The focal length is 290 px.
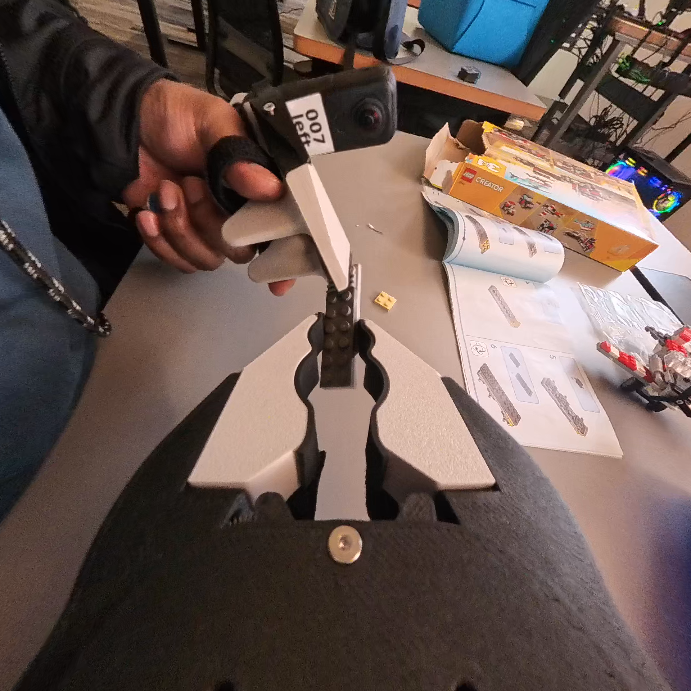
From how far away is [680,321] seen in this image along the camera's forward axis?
0.357 metres

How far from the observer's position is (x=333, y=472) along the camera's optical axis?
0.181 meters

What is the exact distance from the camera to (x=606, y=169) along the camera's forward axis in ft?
6.655

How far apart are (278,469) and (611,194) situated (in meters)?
0.584

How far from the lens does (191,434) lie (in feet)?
0.242

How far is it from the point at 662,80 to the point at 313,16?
7.439ft

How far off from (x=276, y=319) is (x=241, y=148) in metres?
0.117

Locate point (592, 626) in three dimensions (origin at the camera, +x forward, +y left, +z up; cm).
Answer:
(4.5, -3.9, -4.4)

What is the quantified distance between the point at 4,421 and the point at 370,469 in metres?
0.173

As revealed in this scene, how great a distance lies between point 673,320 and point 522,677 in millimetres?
489

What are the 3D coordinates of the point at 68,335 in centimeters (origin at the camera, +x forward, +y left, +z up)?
(15.1, 14.4, 0.5)

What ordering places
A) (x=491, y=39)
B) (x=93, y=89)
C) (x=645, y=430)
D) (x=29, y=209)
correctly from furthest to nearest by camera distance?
(x=491, y=39) > (x=645, y=430) > (x=93, y=89) > (x=29, y=209)

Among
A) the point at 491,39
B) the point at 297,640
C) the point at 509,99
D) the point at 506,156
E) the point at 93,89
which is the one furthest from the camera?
the point at 491,39

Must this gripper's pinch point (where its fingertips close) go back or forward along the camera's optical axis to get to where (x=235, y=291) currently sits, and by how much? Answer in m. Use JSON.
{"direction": "forward", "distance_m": 0.089}

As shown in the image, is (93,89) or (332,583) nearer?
(332,583)

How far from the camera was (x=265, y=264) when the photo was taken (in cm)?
18.0

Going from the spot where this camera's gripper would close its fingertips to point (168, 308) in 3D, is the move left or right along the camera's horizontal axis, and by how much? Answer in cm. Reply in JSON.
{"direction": "left", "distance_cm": 13.3}

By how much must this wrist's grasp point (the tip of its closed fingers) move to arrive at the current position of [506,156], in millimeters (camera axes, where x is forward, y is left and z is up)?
(260, -230, 254)

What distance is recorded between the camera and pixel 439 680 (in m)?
0.038

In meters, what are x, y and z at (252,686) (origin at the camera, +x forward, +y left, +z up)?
(0.037, 0.012, -0.043)

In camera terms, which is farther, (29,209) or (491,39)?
(491,39)

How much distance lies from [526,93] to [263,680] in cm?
135.3

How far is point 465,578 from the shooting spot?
47mm

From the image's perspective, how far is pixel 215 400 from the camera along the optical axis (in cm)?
8.4

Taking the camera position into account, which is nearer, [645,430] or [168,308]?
[168,308]

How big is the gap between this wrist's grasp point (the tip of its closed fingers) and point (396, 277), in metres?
0.161

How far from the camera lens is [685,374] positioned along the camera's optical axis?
0.823ft
